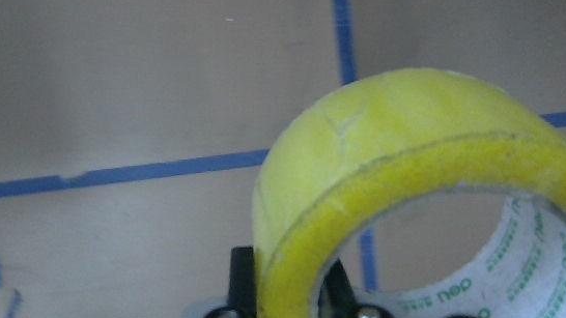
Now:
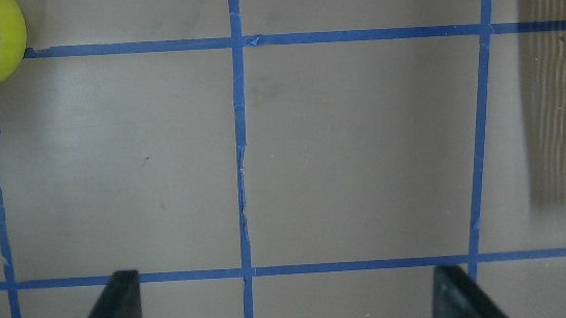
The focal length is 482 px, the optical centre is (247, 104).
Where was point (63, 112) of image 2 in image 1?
[107, 259]
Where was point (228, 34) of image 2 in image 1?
hidden
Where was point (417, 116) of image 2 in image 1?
out of view
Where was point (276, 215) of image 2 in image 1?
out of view
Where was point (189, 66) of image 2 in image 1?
hidden
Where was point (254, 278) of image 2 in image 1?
out of view
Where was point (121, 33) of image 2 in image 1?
[187, 142]
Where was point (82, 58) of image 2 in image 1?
[131, 181]
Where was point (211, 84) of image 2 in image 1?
hidden
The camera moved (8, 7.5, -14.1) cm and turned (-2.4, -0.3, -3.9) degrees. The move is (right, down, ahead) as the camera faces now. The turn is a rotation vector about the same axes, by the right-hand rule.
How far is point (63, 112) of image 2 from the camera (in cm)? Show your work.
Match in image 1: (107, 259)
Lens distortion: small
With the camera's turn undone = (107, 259) rotated by (2.4, 0.3, 3.9) degrees = (102, 227)
Parallax in y = 227 − 112 = 115 px
Pixels from centre = 227 − 104 = 123 px
Depth = (focal length × move down − pixels from centre × move ahead) / parallax = (482 × 7.5 − 123 × (-14.1)) / 115 = (3615 − (-1734.3)) / 115 = 5349.3 / 115 = 46.5 cm
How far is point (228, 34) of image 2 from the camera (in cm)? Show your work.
Match in image 1: hidden, so can't triangulate
Depth ≈ 45.3 cm
